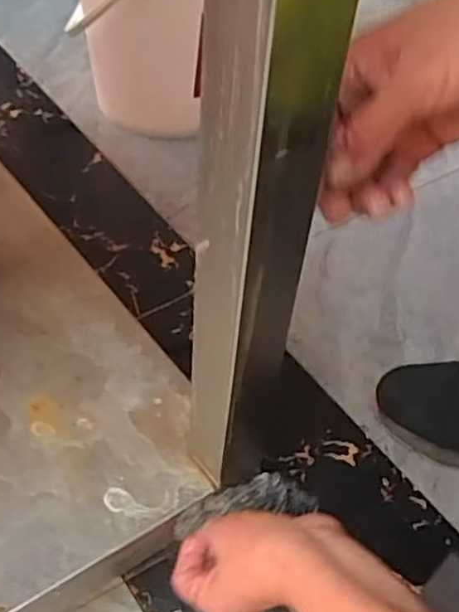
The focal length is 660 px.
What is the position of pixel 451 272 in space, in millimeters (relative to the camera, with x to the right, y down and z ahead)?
(257, -30, 837)

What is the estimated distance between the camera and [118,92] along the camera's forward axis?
3.183 feet

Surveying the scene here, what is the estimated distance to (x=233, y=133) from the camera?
0.270m

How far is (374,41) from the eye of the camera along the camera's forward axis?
1.134 ft

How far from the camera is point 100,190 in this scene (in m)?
0.913

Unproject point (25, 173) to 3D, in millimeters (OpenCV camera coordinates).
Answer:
(-282, -172, 927)

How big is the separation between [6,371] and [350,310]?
0.420m

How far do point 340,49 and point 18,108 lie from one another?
35.06 inches

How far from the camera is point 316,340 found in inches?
29.23

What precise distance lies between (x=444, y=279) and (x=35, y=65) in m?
0.740

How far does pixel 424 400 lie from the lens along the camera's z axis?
62.7 cm

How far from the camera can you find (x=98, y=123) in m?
1.042

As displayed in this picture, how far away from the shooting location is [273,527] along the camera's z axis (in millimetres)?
371

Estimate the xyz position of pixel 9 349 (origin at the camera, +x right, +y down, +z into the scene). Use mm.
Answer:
(-180, 37, 524)

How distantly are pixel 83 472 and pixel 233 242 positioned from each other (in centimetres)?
23.3

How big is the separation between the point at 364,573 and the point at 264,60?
0.250 metres

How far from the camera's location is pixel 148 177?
93.9cm
